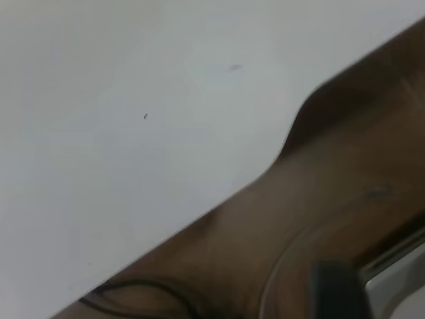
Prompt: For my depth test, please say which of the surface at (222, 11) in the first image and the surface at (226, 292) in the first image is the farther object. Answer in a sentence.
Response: The surface at (226, 292) in the first image sits farther back.

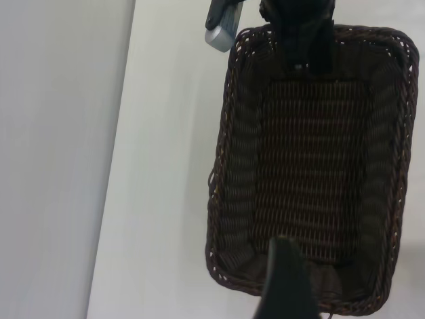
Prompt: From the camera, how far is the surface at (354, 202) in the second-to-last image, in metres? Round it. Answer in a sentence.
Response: That's 1.16 m.

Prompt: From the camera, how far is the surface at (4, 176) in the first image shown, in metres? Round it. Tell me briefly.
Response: Roughly 0.44 m.

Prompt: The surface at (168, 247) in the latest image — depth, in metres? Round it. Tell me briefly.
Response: Maybe 0.66 m.

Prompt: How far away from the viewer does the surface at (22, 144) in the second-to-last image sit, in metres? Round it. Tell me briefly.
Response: Depth: 0.44 m.

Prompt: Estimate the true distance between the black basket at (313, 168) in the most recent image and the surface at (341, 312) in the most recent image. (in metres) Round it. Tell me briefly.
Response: Estimated: 0.20 m.

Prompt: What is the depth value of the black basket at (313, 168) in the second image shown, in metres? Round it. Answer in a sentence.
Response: The camera is 0.56 m from the black basket at (313, 168) in the second image shown.

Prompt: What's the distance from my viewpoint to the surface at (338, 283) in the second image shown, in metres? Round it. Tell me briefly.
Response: 0.48 m.

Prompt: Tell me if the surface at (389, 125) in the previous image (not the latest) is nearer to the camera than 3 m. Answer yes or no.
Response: Yes.

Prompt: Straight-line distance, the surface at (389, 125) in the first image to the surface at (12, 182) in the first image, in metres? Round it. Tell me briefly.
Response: ~0.84 m

